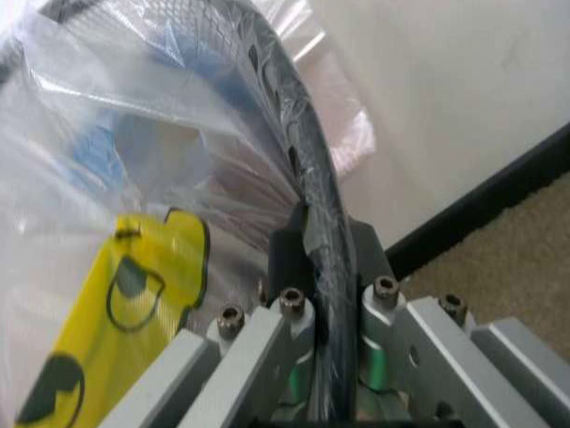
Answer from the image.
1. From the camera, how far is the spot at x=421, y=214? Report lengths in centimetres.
43.5
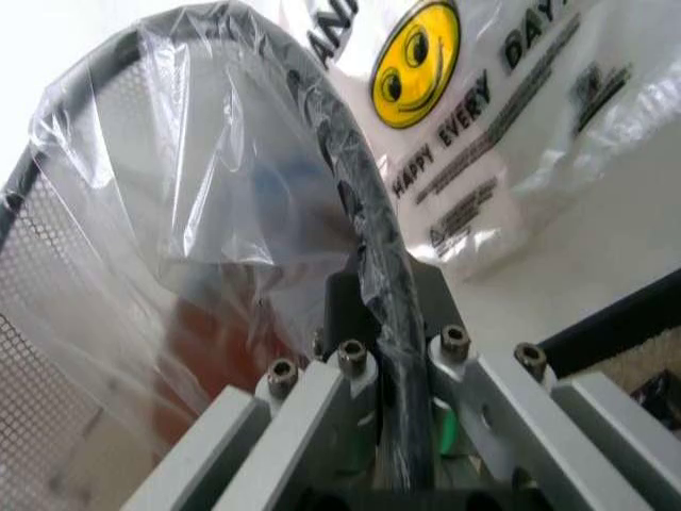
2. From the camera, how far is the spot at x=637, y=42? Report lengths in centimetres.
25.7
